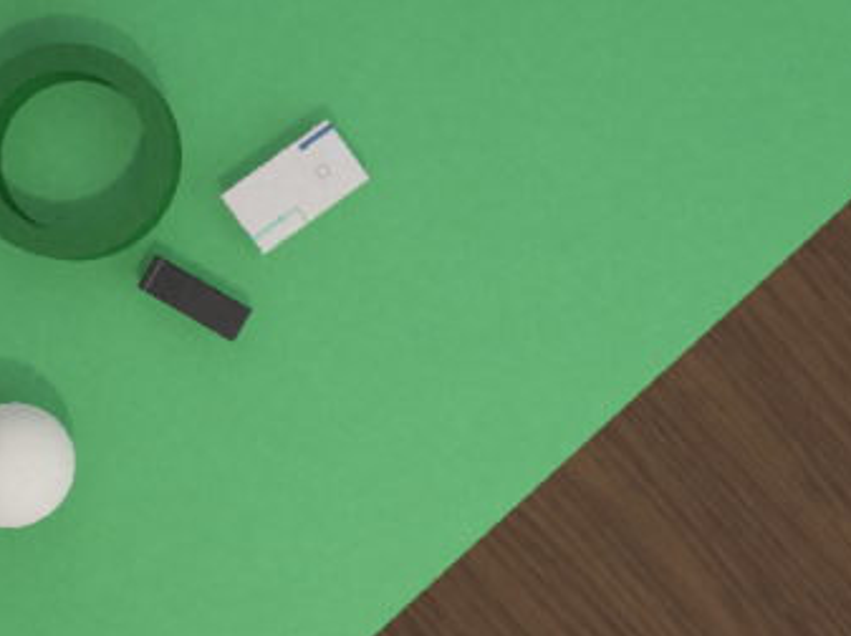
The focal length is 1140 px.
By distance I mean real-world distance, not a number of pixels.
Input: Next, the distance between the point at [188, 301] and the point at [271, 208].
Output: 6.0 cm
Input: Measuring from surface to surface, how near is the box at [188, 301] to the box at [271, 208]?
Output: 2.6 cm
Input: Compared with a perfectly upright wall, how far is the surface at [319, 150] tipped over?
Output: 90 degrees
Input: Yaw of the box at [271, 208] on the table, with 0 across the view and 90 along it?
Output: 36 degrees
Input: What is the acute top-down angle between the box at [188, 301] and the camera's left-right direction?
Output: 30 degrees
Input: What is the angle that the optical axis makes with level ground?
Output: 86 degrees
